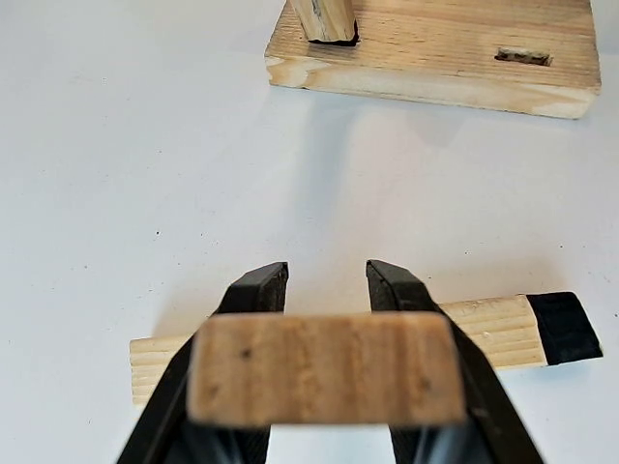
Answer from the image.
Q1. Give me the depth of the short wooden bar located at [325, 367]. Report lengths in inches. A rough figure will do. Just the number.
A1. 2

Q2. Give the depth of point [38, 255] relative to the camera. Report lengths in inches. A rough figure will do. Just the number.
A2. 8

Q3. What's the depth of point [487, 168] in this frame, in inches? A rough figure will do. Just the number.
A3. 8

Q4. What's the length of the vector from the short wooden bar located at [325, 367] to point [595, 55], in inches? A rough figure will do. Just the number.
A4. 10

Q5. Checking: how far is point [304, 246] from point [38, 255], in inches? A rough figure will do. Just the number.
A5. 8

Q6. Of the two, point [304, 246] and point [99, 210], which one is farther back?
A6. point [99, 210]

Q7. How far back from the lens is point [455, 133], in inches? A rough figure will do. Just the number.
A7. 8

